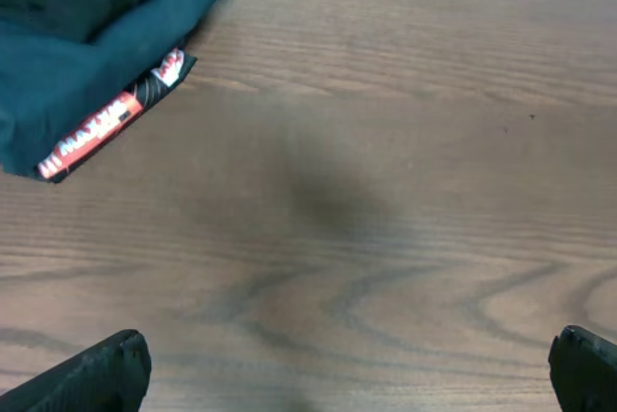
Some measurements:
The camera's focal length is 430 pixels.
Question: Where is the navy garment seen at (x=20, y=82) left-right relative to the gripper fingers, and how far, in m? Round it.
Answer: left by 0.23 m

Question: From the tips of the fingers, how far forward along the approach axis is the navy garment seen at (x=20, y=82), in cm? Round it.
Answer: 23 cm

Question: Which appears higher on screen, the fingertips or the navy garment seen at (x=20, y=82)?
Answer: the navy garment seen at (x=20, y=82)

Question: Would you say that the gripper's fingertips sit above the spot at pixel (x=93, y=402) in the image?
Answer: yes

